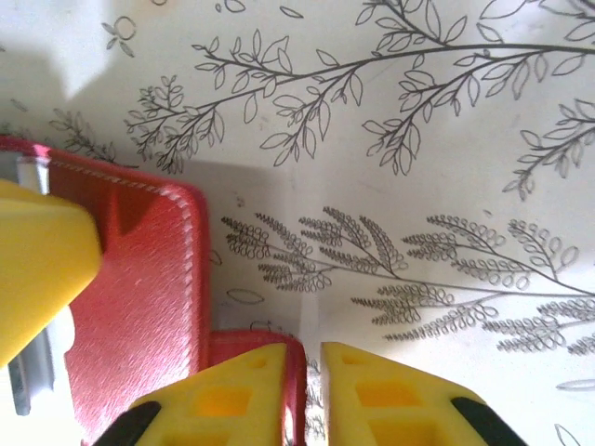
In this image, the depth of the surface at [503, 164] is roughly 8.1 cm.
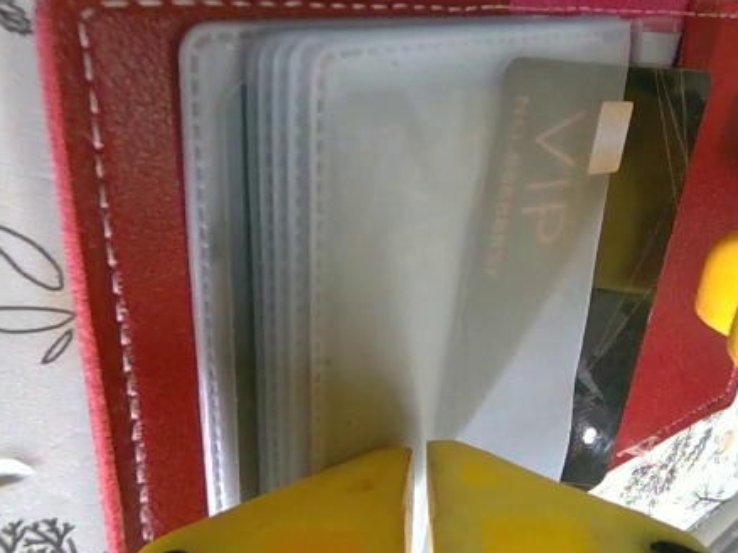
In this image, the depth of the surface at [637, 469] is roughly 18.2 cm.
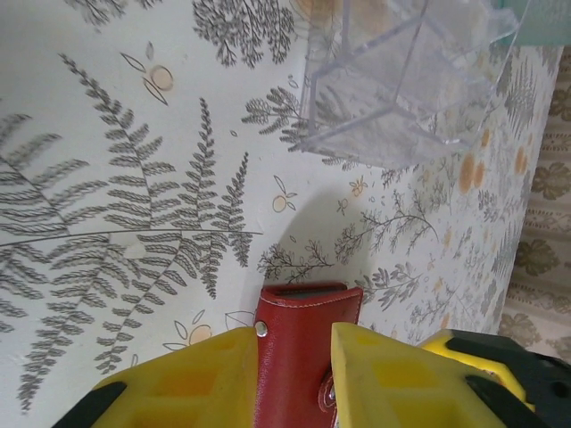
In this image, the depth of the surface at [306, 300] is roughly 16.0 cm.
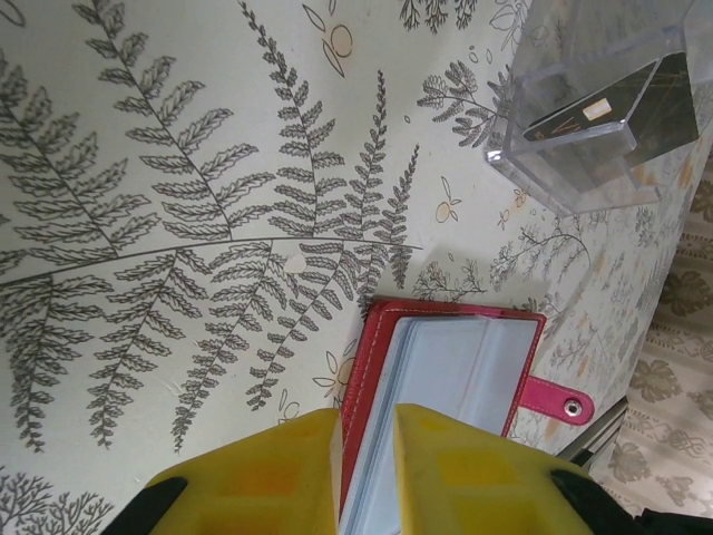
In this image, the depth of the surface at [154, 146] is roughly 8.4 cm.
